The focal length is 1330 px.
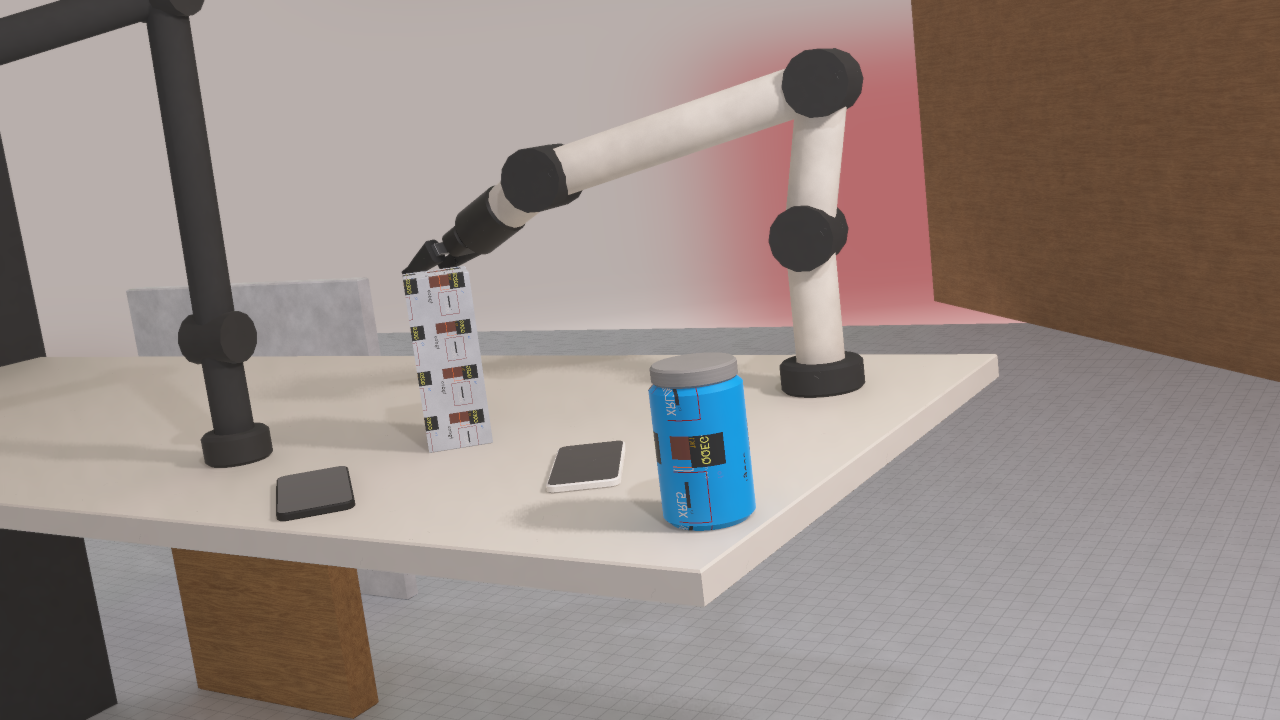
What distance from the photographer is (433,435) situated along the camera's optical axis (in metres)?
1.450

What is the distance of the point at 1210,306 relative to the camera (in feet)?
14.604

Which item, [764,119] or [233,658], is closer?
[764,119]

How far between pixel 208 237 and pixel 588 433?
473 millimetres

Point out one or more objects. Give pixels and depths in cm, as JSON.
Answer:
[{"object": "box", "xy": [447, 358], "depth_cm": 144.0}]

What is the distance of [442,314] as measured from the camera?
1431 millimetres

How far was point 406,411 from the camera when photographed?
66.41 inches

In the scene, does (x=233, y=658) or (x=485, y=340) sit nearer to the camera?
(x=233, y=658)

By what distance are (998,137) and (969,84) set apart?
0.315m

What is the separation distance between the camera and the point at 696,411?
1.056 m

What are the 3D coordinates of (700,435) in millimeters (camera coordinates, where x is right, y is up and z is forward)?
(48, -60, 1059)

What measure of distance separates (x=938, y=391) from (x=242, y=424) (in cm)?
78.1

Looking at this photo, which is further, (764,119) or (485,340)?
(485,340)

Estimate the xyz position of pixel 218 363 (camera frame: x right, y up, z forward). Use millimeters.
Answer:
(-472, -4, 1489)

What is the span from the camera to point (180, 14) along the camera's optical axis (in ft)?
4.692

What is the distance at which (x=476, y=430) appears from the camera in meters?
1.458

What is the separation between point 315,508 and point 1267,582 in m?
2.141

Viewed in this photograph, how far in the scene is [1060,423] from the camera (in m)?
4.018
